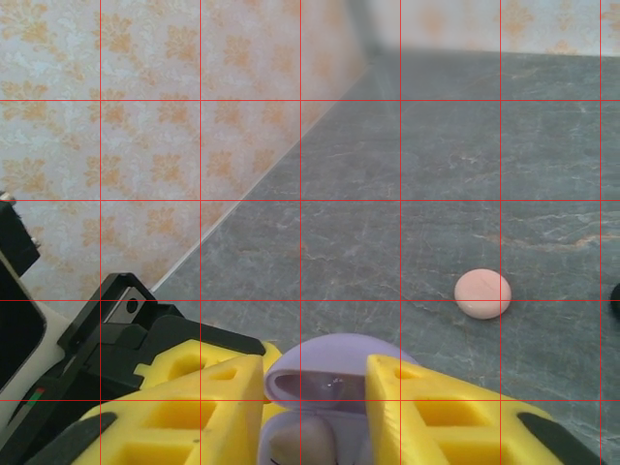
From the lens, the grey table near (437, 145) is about 52.0 cm away.
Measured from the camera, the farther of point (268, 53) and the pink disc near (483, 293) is point (268, 53).
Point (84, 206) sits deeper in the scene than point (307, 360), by 46.4 cm.
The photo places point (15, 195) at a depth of 50.0 cm.
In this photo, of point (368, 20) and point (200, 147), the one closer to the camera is point (200, 147).
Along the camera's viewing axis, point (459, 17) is 61.7 cm out.
